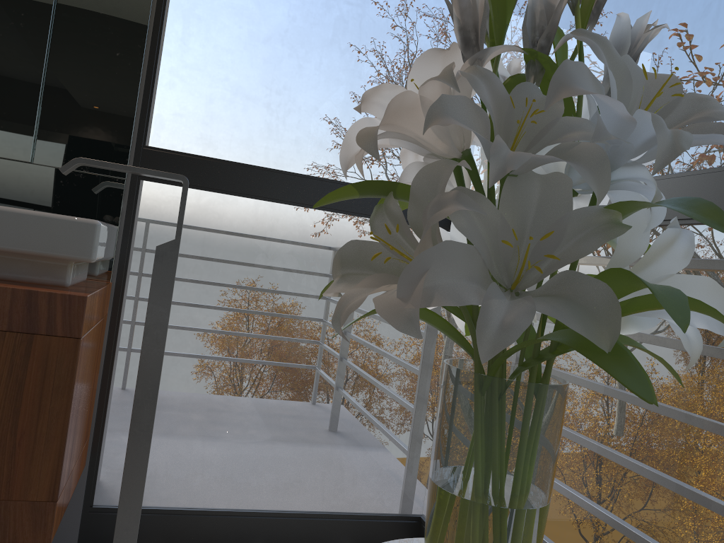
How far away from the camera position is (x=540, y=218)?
622 millimetres

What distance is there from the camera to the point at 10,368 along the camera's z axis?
3.86 feet

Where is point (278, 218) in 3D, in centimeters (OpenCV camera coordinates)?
(-56, -32, 423)

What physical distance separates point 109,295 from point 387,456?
6.08 m

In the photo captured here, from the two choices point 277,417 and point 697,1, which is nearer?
point 697,1

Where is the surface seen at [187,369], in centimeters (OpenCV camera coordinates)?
(-109, 65, 392)

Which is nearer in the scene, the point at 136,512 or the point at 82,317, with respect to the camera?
the point at 82,317

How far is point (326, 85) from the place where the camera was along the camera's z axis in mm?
4399

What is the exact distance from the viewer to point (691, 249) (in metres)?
0.65

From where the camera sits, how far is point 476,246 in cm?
60

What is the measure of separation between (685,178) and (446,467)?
730mm

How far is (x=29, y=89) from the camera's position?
1571mm

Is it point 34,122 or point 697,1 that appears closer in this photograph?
point 34,122

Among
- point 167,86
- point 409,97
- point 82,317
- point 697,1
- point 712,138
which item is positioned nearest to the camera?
point 712,138

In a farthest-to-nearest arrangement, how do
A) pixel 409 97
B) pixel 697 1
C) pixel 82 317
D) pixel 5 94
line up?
pixel 697 1, pixel 5 94, pixel 82 317, pixel 409 97

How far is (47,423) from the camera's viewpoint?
3.93ft

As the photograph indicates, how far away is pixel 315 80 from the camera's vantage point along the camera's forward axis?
4.38 meters

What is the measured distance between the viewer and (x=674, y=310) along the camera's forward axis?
52cm

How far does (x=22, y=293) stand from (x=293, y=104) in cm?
335

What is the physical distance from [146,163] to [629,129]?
1.39 meters

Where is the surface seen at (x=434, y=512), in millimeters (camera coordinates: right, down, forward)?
(80, 273, 690)

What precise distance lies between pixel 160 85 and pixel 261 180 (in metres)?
2.49

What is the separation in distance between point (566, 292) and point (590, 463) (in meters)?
54.0
